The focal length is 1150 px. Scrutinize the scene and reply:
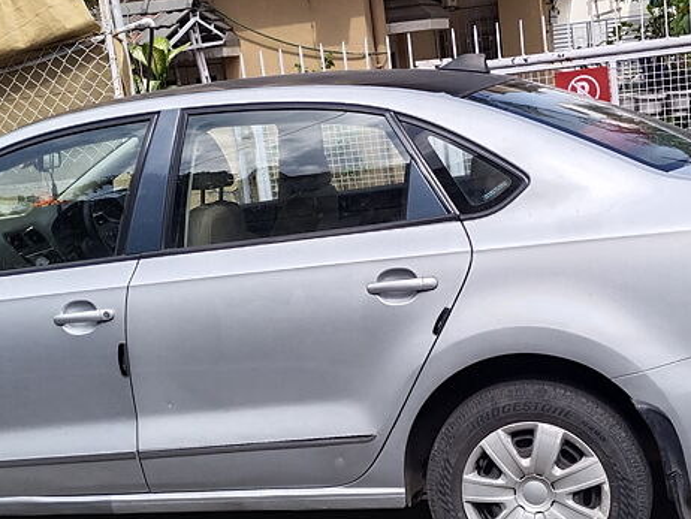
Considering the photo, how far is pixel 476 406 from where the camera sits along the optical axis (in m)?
3.64

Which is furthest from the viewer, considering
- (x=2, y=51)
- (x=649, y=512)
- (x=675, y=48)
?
(x=675, y=48)

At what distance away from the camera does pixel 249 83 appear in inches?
166

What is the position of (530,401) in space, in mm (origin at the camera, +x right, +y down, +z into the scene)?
(580, 446, 3571)

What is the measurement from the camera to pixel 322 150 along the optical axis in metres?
3.92

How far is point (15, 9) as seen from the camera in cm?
670

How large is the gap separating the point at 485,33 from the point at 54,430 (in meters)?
16.1

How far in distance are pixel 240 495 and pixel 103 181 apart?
1231mm

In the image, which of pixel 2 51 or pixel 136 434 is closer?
pixel 136 434

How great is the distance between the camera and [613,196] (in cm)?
355

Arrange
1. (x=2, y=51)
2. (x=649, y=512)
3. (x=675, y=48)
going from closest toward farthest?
1. (x=649, y=512)
2. (x=2, y=51)
3. (x=675, y=48)

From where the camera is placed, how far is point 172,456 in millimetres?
3909

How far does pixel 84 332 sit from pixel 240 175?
0.76m

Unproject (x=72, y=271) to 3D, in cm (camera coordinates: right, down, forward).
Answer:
(-95, 4, 403)

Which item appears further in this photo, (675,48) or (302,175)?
(675,48)

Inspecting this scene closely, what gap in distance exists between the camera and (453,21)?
61.8ft

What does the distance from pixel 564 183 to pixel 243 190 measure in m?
1.11

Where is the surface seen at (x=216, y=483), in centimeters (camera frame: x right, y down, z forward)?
(-44, 77, 391)

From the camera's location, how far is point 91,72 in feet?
22.5

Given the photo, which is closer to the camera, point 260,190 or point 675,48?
point 260,190

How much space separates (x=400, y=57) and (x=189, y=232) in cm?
1179

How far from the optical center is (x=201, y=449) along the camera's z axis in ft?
12.7

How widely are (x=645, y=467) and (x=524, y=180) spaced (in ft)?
3.22
